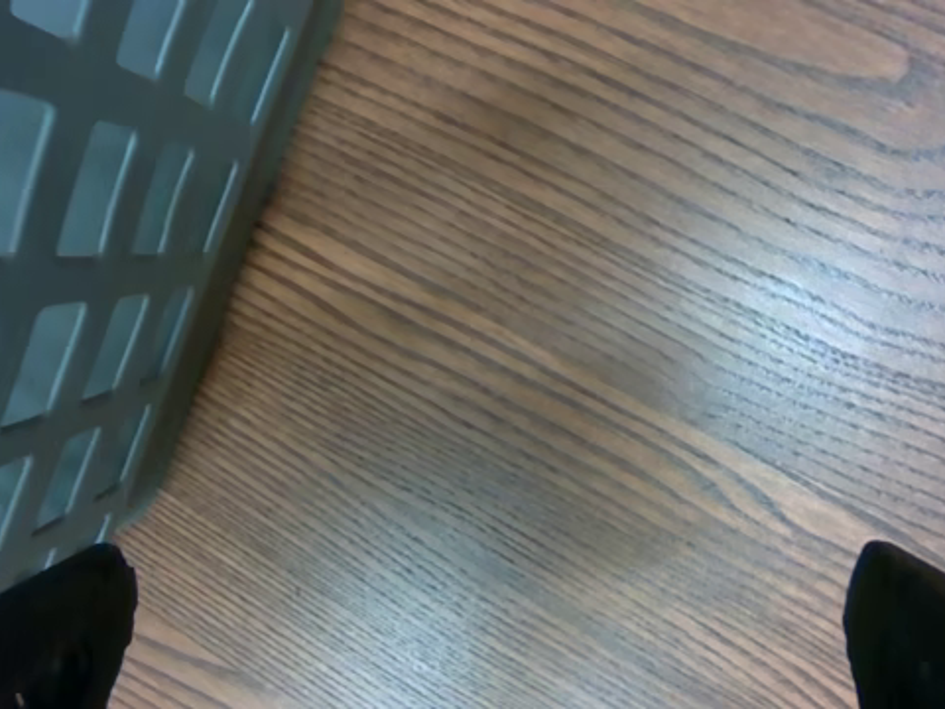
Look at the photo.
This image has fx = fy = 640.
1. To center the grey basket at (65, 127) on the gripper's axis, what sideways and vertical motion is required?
It's 0.078 meters to the left and 0.058 meters up.
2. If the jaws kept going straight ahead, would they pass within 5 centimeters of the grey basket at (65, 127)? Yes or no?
No.
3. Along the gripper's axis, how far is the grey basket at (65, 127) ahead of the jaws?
0.058 meters or so.
